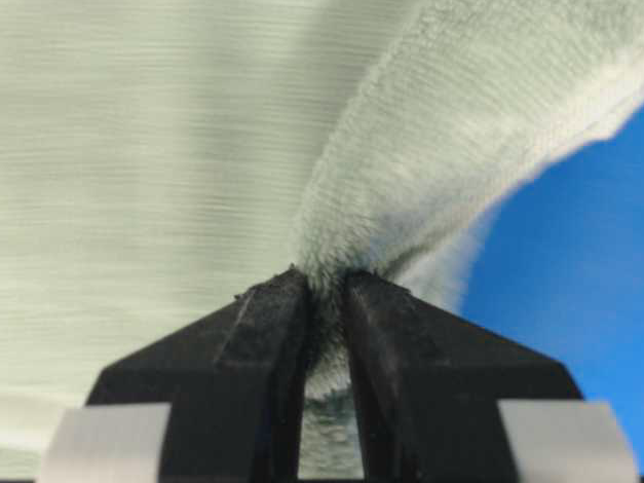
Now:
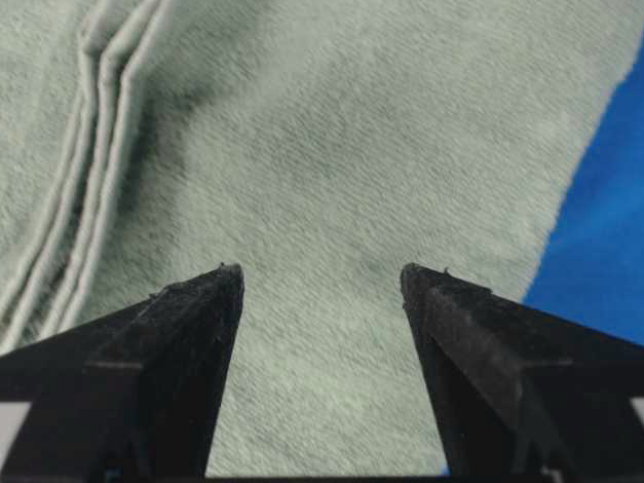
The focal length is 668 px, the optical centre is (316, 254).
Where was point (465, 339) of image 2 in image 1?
on the gripper
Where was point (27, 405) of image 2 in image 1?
on the gripper
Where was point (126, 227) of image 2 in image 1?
out of view
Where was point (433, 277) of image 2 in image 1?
on the gripper
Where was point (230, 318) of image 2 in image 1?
on the gripper
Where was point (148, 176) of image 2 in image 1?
out of view
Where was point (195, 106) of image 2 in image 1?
out of view
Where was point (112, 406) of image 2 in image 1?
on the gripper
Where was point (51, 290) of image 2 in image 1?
out of view
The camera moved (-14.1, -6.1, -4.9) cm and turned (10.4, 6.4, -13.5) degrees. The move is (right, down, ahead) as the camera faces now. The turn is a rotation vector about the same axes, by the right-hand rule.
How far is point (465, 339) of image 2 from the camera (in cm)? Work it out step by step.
Match in image 1: it moves with the camera, so can't triangulate
Estimated depth ≈ 11.4 cm
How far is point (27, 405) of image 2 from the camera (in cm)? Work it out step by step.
Match in image 1: it moves with the camera, so can't triangulate
Estimated depth ≈ 7.8 cm
